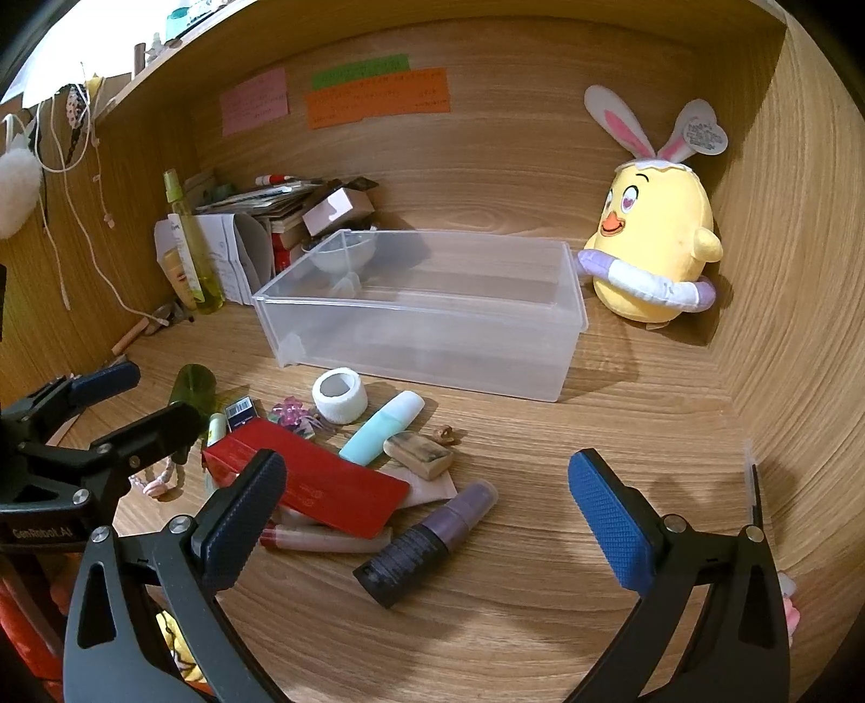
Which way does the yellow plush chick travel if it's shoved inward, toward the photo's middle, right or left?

left

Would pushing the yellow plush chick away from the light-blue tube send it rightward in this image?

yes

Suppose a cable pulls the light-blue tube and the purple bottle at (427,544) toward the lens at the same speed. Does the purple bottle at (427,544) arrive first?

yes

